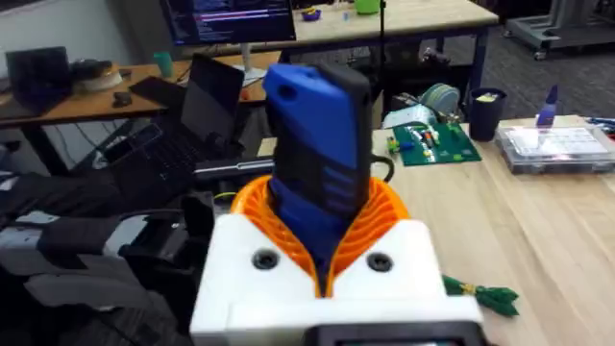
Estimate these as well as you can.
whether pixel (117, 183) is farther from the viewer than pixel (86, 151)
True or false? false
what is distance of pixel (142, 24) to the camera
(Unit: m) Number only. 3.322
Which is the more faraway one, pixel (172, 261) or pixel (152, 204)? pixel (152, 204)
Would you say pixel (517, 183) is behind pixel (512, 287), depth-wise, from the camera's view? True or false? true
Pixel (172, 261) to pixel (86, 151), how far? (Unit: m) Number only. 2.859
